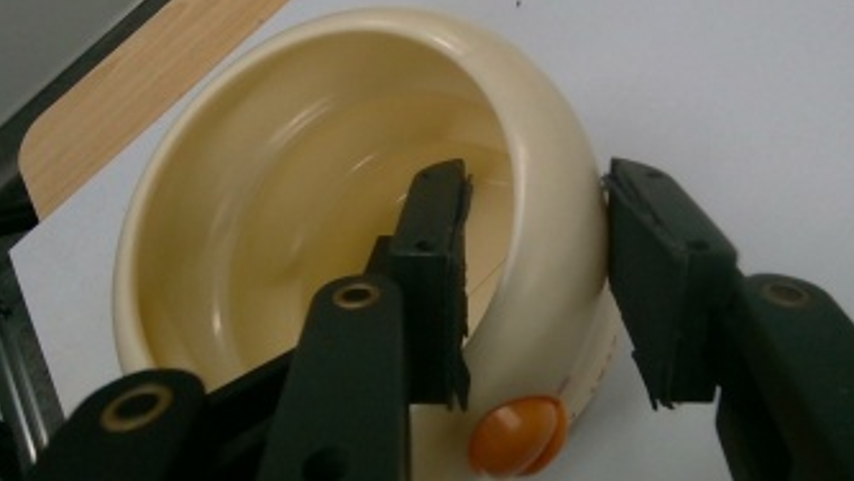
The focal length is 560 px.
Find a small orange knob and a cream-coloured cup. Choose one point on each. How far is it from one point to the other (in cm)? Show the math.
Small orange knob: pixel (517, 436), depth ~ 7.8 cm
Cream-coloured cup: pixel (384, 90), depth ~ 15.4 cm
Gap in the image plane ~ 6.8 cm
Depth gap = 15.4 - 7.8 = 7.6 cm
Distance = sqrt(gap in the image plane**2 + depth gap**2) = sqrt(6.8**2 + 7.6**2) = 10.2 cm
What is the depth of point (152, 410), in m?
0.057
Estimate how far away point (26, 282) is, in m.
0.255
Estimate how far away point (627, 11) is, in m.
0.215
